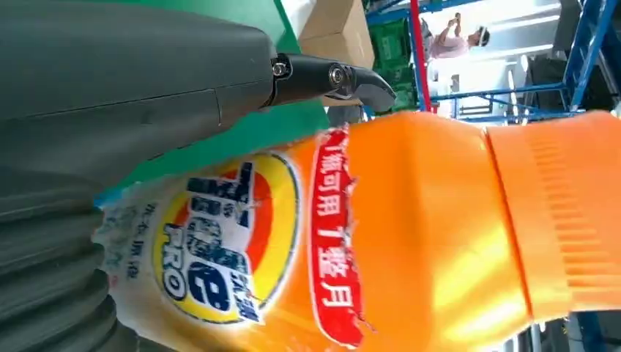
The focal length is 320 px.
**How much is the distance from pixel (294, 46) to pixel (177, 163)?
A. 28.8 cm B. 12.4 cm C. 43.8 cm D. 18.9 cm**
C

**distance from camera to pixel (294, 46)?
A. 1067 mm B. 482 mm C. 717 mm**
C

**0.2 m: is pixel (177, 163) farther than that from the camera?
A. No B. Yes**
B

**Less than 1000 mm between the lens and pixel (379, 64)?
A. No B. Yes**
A

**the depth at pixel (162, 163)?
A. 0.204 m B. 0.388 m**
B

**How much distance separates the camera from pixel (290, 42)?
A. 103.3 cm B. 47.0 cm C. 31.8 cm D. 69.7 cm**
D

